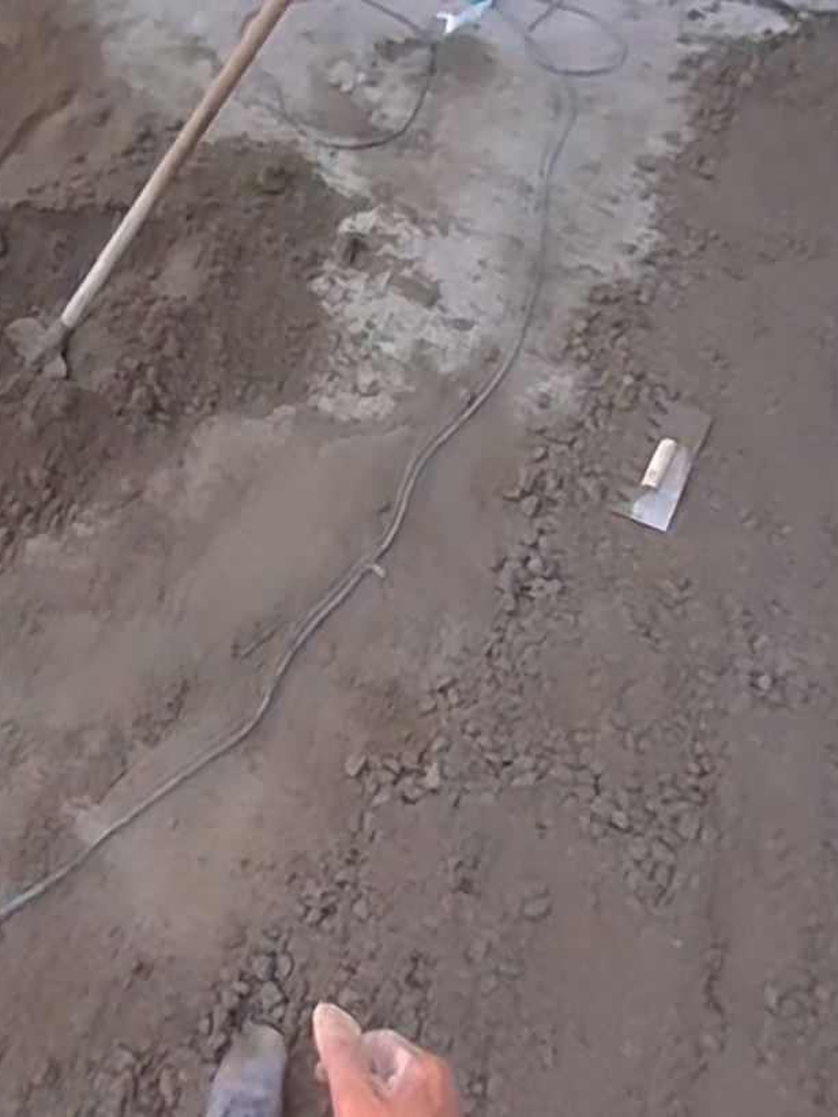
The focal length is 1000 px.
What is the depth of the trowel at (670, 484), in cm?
179.3
